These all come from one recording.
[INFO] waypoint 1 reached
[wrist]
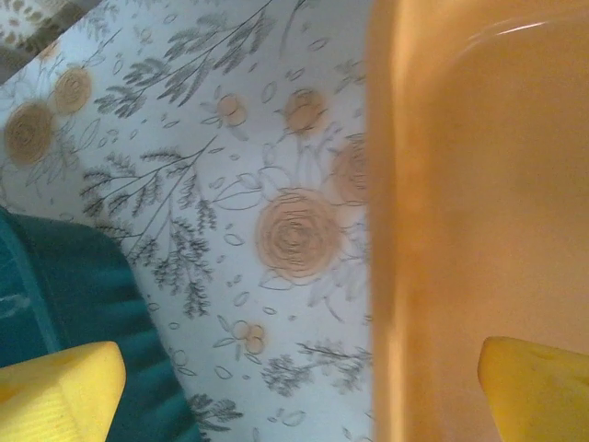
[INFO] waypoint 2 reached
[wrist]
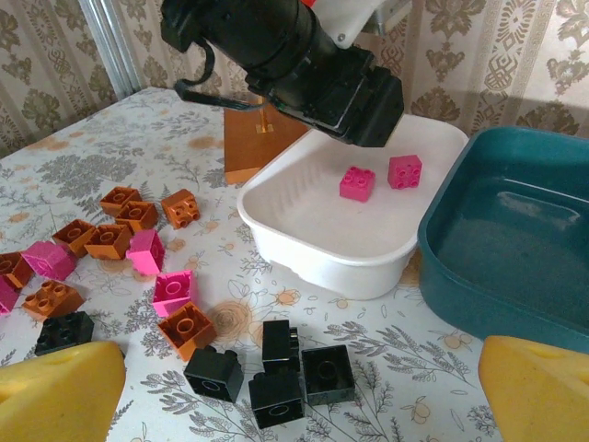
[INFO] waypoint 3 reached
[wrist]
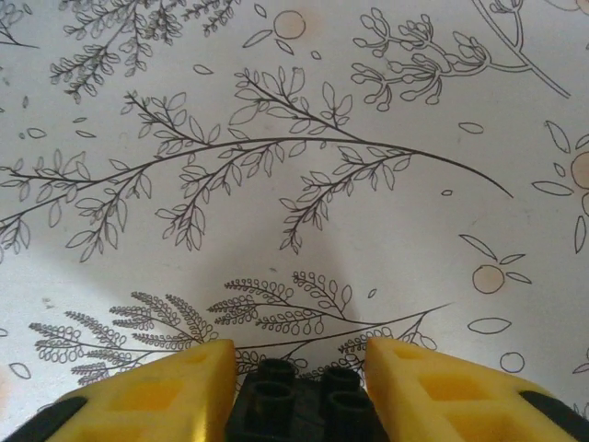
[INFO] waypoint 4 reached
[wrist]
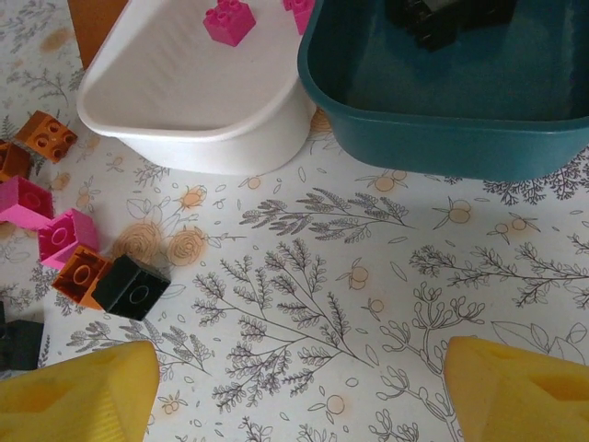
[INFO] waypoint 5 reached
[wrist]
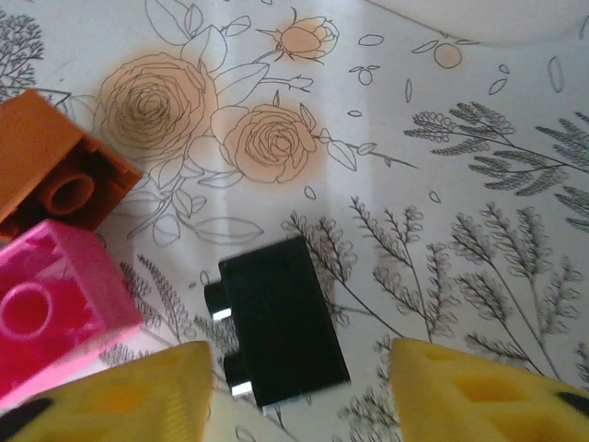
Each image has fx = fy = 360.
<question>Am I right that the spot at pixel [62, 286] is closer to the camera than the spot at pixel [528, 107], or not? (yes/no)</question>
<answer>Yes</answer>
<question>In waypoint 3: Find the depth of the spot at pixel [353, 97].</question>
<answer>Depth: 100 millimeters.</answer>
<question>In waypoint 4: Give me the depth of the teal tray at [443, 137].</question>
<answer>Maybe 165 millimeters.</answer>
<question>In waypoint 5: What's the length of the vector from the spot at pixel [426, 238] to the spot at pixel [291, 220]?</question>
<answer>40 millimeters</answer>
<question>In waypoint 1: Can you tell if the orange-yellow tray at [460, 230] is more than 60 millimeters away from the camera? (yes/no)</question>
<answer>Yes</answer>
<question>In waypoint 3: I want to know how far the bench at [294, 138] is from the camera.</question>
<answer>It's roughly 99 millimeters from the lens.</answer>
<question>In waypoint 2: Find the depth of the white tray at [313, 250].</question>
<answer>Roughly 268 millimeters from the viewpoint.</answer>
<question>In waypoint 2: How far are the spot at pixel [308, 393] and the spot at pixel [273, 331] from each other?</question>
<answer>Around 48 millimeters.</answer>
